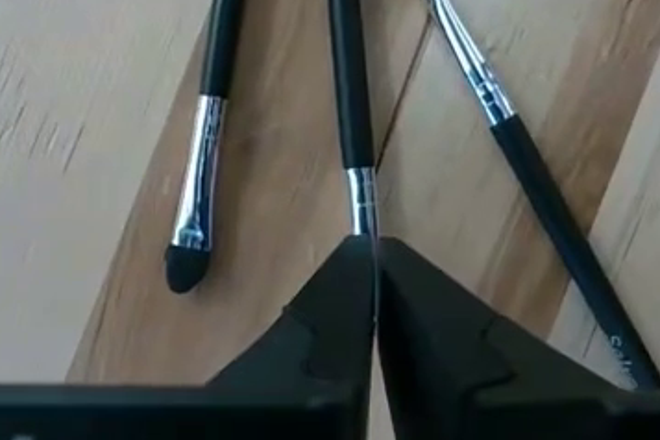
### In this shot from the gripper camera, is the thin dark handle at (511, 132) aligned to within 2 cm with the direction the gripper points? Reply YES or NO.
NO.

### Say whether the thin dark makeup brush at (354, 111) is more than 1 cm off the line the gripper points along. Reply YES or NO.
YES.

